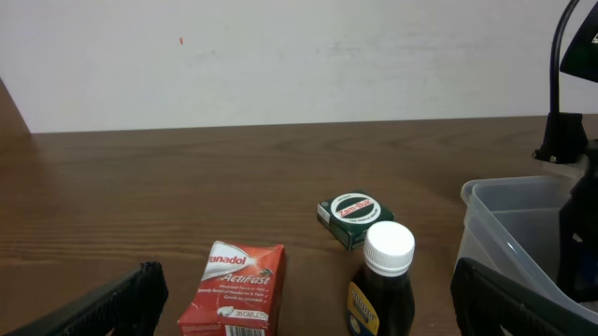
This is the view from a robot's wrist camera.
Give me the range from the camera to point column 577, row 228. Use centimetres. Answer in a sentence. The depth of point column 577, row 228 is 21 centimetres.
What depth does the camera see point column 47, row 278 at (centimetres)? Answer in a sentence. Point column 47, row 278 appears at a camera distance of 31 centimetres.
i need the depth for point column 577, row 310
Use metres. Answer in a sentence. Relative to the camera, point column 577, row 310 sits at a depth of 0.16 metres.
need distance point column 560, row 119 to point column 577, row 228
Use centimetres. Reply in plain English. Straight-line distance, point column 560, row 119 to point column 577, row 228: 8 centimetres.
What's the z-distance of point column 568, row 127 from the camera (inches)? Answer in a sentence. The camera sees point column 568, row 127 at a depth of 9 inches.
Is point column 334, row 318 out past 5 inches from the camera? yep
